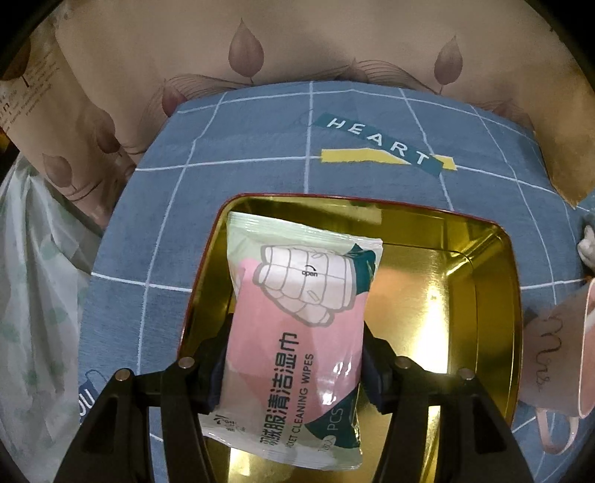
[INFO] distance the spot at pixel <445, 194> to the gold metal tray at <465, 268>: 2.7 inches.
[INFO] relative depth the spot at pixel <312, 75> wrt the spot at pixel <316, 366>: 6.0 inches.
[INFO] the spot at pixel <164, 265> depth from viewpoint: 6.4 inches.
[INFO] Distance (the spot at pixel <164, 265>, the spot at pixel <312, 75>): 11.6 inches.
